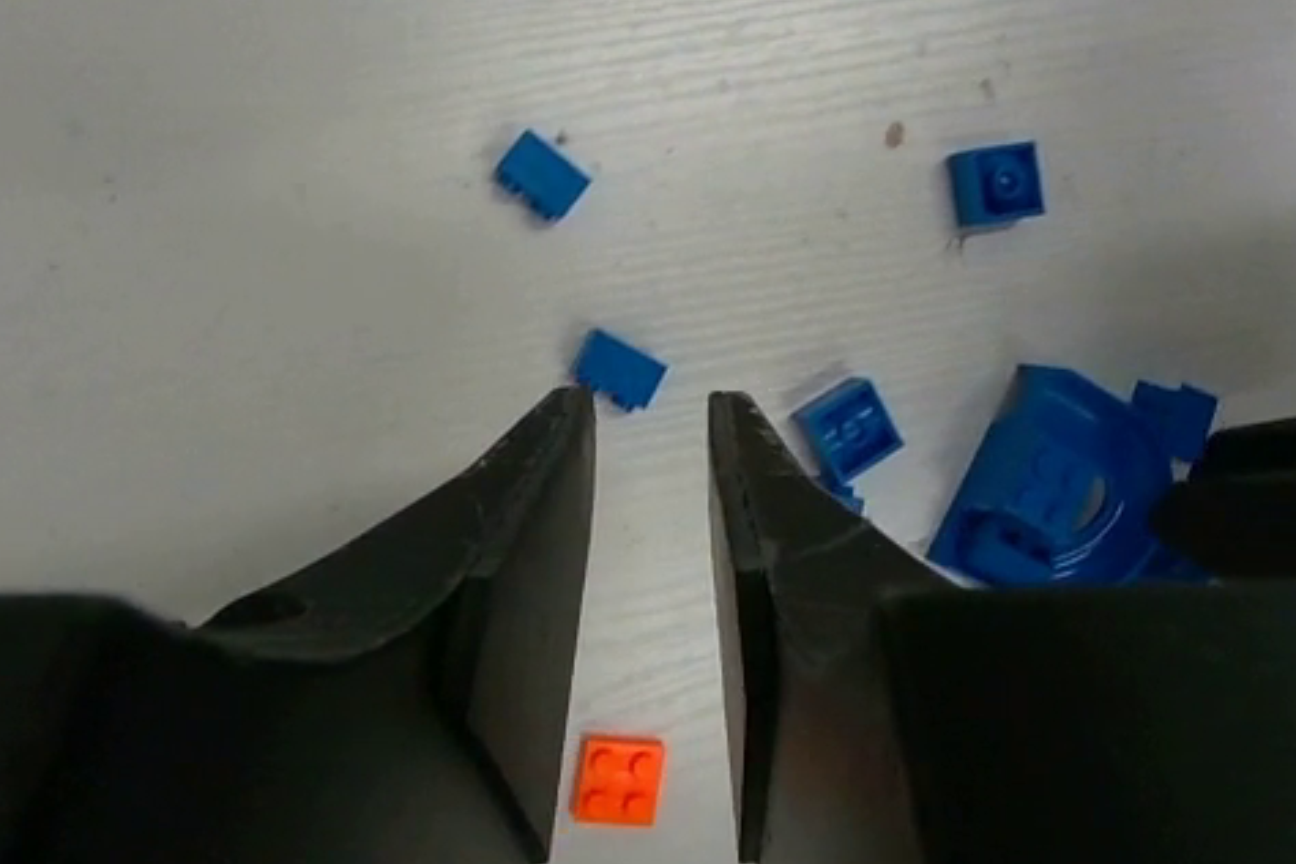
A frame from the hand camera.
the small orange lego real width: 1.6 cm.
